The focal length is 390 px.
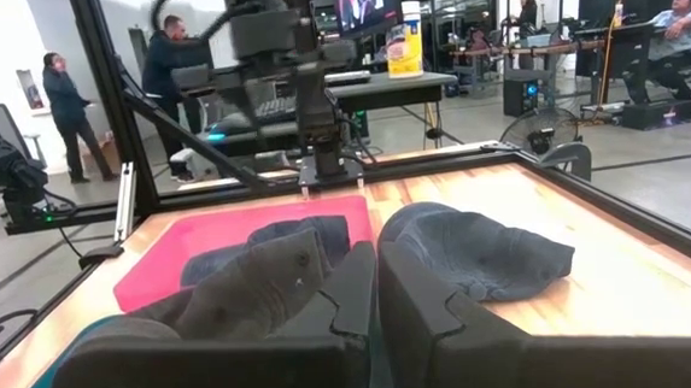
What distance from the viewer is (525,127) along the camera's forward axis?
2498mm

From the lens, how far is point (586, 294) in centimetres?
37.9

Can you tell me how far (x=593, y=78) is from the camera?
3.391m

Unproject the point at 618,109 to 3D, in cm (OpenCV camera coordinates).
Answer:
(222.7, -69.4, 316.5)

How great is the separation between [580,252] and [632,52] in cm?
369.8

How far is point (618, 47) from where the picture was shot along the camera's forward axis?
3270 mm

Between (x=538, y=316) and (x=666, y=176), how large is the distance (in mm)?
2544

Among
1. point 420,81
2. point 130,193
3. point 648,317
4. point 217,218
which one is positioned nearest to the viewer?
point 648,317

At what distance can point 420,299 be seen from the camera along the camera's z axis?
70 mm

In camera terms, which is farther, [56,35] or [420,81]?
[56,35]

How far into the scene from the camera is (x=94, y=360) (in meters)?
0.032

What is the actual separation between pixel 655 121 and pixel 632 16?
0.897 m

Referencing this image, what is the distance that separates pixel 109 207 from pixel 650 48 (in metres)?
3.969

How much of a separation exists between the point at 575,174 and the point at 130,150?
82.2 centimetres

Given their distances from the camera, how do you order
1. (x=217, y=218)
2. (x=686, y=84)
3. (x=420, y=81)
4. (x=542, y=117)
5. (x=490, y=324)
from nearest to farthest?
1. (x=490, y=324)
2. (x=217, y=218)
3. (x=420, y=81)
4. (x=542, y=117)
5. (x=686, y=84)

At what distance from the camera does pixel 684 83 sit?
3.220 m

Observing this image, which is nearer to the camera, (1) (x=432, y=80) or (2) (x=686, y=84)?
(1) (x=432, y=80)

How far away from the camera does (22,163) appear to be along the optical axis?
2.371 ft

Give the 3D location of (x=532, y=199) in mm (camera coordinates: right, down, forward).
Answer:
(286, 8, 597)

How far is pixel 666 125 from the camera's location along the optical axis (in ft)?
10.187

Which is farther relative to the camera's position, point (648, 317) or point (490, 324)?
point (648, 317)

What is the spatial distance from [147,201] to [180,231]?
1.067 feet

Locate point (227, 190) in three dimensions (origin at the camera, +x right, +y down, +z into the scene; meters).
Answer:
(-0.241, -0.006, 0.798)
